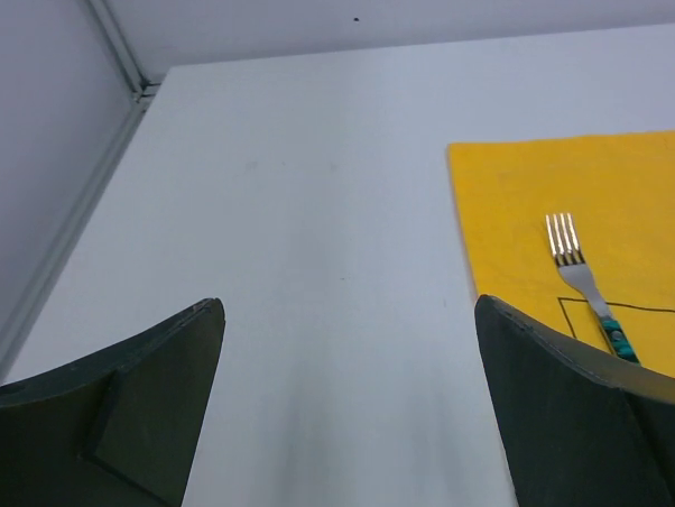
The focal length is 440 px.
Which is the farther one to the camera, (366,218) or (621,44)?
(621,44)

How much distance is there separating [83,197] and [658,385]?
566 millimetres

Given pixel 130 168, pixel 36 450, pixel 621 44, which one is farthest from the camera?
pixel 621 44

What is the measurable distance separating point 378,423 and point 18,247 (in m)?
0.407

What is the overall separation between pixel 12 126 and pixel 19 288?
169mm

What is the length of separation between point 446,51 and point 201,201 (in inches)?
15.32

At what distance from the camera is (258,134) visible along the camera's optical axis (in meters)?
0.519

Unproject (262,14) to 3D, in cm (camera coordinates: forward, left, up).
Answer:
(59.4, 10.2, 32.7)

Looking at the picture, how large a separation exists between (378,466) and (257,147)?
36.2 centimetres

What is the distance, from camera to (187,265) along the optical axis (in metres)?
0.402

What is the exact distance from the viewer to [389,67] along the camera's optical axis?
58.0cm

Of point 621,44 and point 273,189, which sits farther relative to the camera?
point 621,44

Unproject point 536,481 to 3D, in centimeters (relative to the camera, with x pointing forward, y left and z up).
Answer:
(10.0, -4.6, -5.3)

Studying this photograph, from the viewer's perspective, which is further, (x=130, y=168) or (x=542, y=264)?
(x=130, y=168)

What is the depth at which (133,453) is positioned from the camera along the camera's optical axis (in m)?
0.090

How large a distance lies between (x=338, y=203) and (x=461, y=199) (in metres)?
0.118

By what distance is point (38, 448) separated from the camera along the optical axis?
0.207 feet

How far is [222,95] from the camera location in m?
0.587

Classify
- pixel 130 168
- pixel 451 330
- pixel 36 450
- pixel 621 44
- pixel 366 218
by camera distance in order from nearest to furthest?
pixel 36 450 → pixel 451 330 → pixel 366 218 → pixel 130 168 → pixel 621 44

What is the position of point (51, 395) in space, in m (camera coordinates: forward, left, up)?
(0.069, 0.045, -0.022)

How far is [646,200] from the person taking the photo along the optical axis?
0.382 m

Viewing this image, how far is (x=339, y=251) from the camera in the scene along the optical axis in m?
0.390

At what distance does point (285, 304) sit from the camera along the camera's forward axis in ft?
1.186
